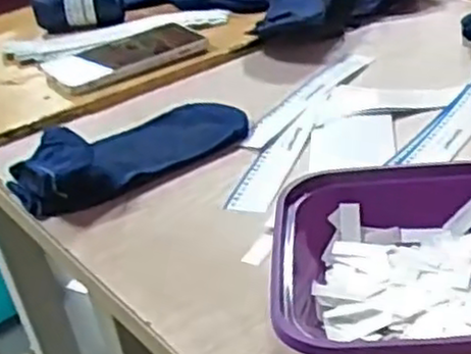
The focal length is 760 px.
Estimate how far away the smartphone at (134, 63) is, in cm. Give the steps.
Edge pixels: (51, 82), (203, 35)
Physical span across the line of sight ≈ 16.9 cm
Span in pixels = √((203 - 51)² + (82 - 35)²) = 159 px
Distance = focal length × physical span / span in pixels = 760 × 16.9 / 159 = 80.8 cm
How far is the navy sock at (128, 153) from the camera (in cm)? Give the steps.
Edge pixels: (6, 183), (249, 129)
Physical span across the line of sight ≈ 20.9 cm
Span in pixels = √((249 - 6)² + (183 - 129)²) = 249 px
Distance = focal length × physical span / span in pixels = 760 × 20.9 / 249 = 63.8 cm
